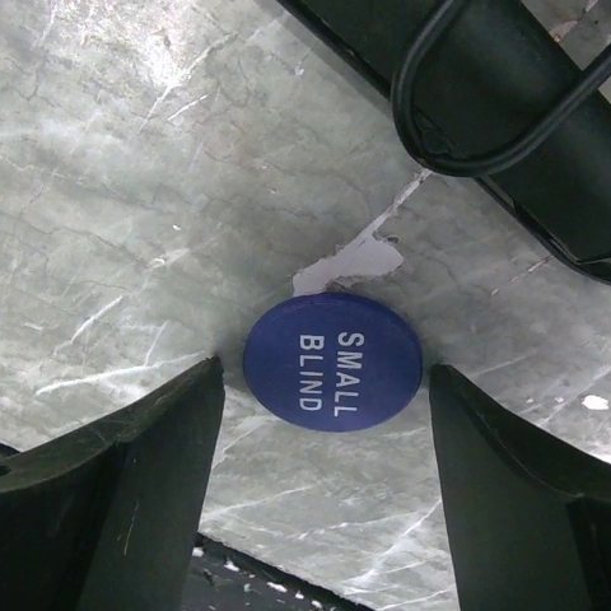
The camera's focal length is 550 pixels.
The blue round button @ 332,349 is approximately 1.8 in in width.
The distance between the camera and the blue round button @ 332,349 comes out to 5.6 in.
